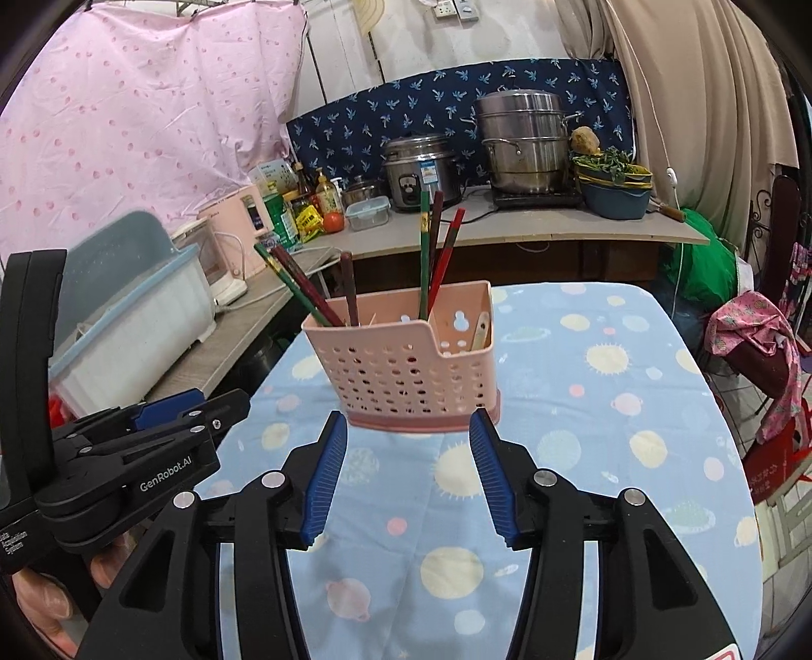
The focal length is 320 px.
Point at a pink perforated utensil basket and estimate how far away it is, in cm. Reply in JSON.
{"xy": [404, 374], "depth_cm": 30.3}
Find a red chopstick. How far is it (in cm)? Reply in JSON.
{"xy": [444, 260], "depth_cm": 28.6}
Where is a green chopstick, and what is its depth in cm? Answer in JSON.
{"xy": [263, 253], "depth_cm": 28.5}
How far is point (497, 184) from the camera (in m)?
0.867
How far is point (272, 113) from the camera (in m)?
0.939
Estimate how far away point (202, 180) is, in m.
0.737
